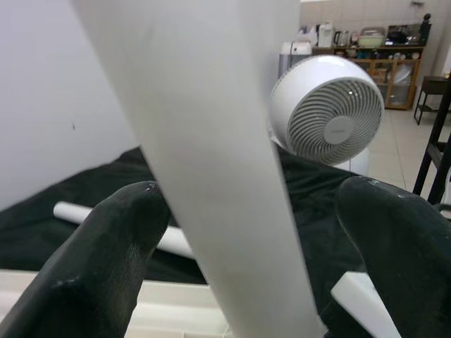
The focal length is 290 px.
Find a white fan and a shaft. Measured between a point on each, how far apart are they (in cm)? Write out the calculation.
White fan: at (328, 113), depth ≈ 66.3 cm
Shaft: at (212, 177), depth ≈ 7.4 cm
Offset in the image plane ≈ 27.1 cm
Depth offset = 66.3 − 7.4 = 58.9 cm
Straight-line distance = √(offset in the image plane² + depth offset²) = √(27.1² + 58.9²) = 64.8 cm
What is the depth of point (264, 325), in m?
0.092
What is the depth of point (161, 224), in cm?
8.4
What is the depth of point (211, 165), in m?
0.072
